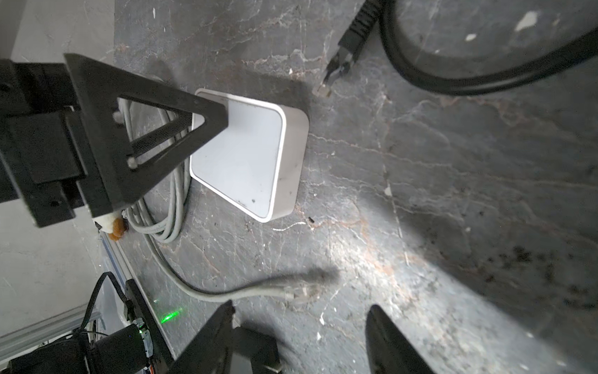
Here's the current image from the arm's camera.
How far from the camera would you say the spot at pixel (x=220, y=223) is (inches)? ~8.8 inches.
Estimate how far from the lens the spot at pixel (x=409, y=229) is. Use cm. ~11.7 centimeters.
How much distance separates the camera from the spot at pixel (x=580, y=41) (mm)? ~61 millimeters.
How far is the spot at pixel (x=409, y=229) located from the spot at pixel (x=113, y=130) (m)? ~0.149 meters.
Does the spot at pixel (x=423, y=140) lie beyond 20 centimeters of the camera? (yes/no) No.
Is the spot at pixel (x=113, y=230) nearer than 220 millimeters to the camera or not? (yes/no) No.
